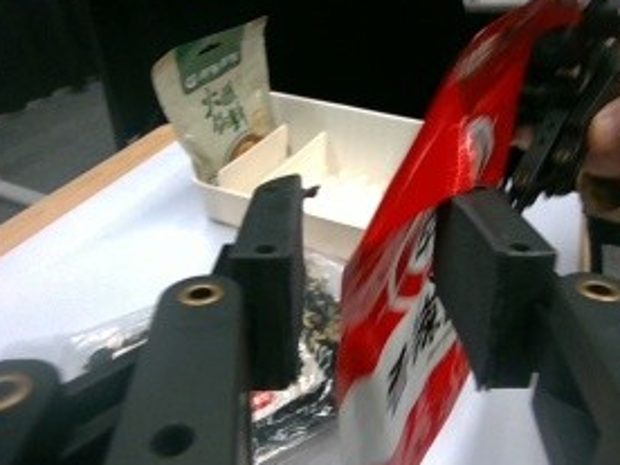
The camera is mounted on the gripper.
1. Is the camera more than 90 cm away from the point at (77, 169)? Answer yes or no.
yes
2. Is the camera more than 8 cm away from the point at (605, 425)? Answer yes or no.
no
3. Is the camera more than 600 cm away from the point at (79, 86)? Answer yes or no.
no
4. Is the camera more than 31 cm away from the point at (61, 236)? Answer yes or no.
yes
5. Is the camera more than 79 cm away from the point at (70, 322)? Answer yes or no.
no
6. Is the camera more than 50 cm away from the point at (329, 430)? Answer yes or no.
no
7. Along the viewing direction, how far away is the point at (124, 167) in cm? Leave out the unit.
64.0
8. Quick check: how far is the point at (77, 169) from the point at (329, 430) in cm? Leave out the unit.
184.7
